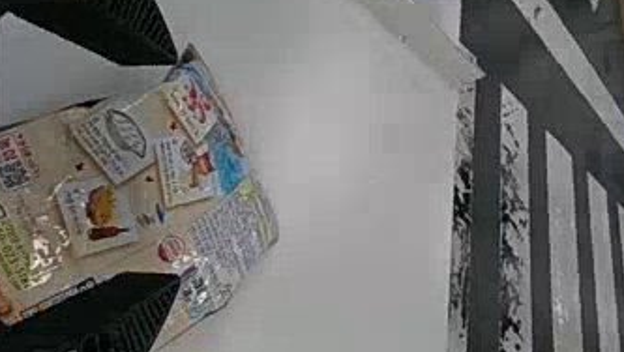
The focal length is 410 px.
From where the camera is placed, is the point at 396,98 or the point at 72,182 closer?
the point at 72,182

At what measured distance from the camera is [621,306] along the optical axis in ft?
11.90

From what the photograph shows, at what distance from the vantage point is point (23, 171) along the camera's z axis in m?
0.23

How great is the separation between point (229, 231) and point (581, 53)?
4.93 meters

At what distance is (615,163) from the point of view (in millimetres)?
4311

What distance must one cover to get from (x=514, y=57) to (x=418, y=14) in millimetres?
2719

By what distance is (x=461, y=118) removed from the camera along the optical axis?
7.151 ft

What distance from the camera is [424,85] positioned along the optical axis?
569 mm

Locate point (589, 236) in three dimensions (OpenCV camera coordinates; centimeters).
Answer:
(232.5, 51.2, 333.5)

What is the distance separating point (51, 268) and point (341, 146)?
28.7 centimetres

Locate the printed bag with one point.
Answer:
[152,176]

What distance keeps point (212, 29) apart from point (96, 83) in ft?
0.38

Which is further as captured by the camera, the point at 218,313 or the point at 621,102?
the point at 621,102

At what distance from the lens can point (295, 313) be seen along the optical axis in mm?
365

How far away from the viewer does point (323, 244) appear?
401 millimetres

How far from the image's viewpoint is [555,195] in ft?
9.66

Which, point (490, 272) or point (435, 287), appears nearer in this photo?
point (435, 287)

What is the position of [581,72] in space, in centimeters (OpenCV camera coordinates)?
(272.5, -105.1, 398.2)
